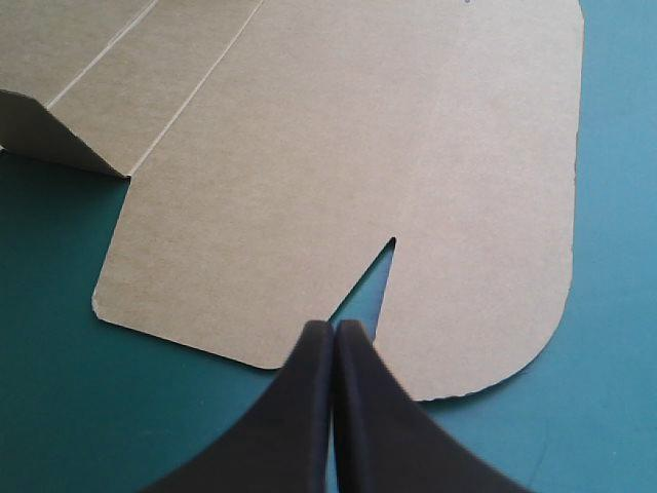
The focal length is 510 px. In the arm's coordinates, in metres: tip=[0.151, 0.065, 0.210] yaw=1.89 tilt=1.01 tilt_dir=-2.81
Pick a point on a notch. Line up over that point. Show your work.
Notch: pixel (382, 282)
Going straight down, the gripper lands at: (332, 472)
Gap right in the picture ≈ 0.026 m
Gap up in the picture ≈ 0.096 m
Picture right, in the arm's axes = (cos(yaw), sin(yaw)) = (cos(1.89), sin(1.89)) = (-0.314, 0.949)
Picture up, in the arm's axes = (-sin(yaw), cos(yaw)) = (-0.949, -0.314)
Move = gap right * picture right + gap up * picture up = 0.026 * (-0.314, 0.949) + 0.096 * (-0.949, -0.314) = (-0.099, -0.005) m
Target = tip + move = (0.151, 0.065) + (-0.099, -0.005) = (0.052, 0.060) m
Length of the move = sqrt((-0.099)^2 + (-0.005)^2) = 0.099 m
Lined up already (within 0.02 m)? 0.099 >= 0.02, so no
